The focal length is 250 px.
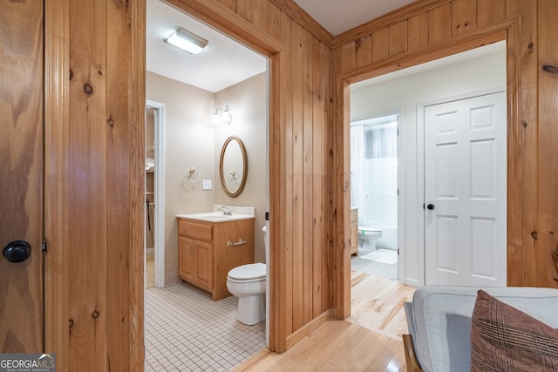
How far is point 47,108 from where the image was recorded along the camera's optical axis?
0.91 meters

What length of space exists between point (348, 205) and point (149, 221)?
3.62m

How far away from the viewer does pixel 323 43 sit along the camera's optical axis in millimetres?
2211

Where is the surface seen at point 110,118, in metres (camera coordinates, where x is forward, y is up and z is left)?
(1.06, 0.28, 0.71)

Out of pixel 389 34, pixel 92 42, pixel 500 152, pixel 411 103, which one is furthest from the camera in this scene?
pixel 411 103

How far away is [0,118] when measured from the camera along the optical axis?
2.73 feet

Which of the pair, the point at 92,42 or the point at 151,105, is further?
the point at 151,105

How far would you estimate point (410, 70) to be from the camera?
2867 mm

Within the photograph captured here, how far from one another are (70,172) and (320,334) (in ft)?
6.46

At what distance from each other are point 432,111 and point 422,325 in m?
2.73

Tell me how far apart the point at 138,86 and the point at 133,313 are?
3.29 feet

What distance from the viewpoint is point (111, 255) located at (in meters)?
1.06

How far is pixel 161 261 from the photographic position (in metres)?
2.98

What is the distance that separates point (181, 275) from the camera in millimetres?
3043

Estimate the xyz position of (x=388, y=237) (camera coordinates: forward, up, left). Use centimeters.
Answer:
(485, -99, -210)

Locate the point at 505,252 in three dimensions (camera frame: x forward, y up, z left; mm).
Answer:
(2443, -641, -2187)

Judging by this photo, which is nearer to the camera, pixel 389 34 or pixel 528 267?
pixel 528 267

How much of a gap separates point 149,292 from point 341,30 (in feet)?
10.9

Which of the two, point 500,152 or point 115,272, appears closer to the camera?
point 115,272

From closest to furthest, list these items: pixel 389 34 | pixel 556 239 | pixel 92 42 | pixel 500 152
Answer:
pixel 92 42 → pixel 556 239 → pixel 389 34 → pixel 500 152

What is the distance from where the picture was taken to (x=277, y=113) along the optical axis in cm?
178

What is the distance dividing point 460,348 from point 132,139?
143 cm

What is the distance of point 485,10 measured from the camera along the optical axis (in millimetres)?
1583
